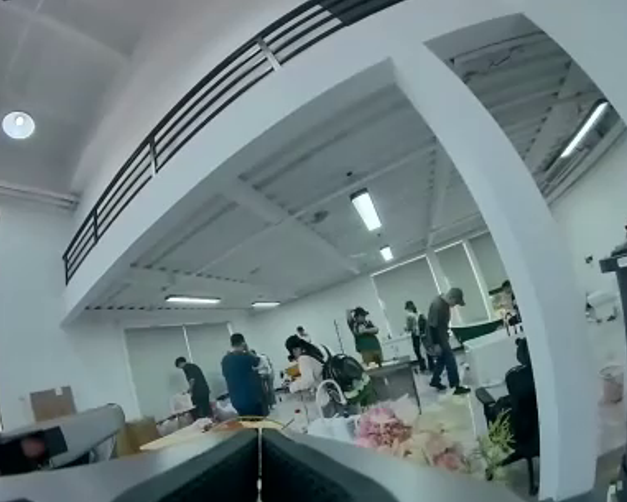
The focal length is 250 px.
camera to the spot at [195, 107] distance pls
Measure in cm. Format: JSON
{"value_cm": 222.7}
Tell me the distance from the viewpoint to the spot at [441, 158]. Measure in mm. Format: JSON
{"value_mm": 2921}
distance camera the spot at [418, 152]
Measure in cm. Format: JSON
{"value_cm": 265.3}
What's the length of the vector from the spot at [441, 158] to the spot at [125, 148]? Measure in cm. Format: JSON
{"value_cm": 411.0}
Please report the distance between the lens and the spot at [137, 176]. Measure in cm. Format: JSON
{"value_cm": 243.1}
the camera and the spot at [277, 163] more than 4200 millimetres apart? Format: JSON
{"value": false}
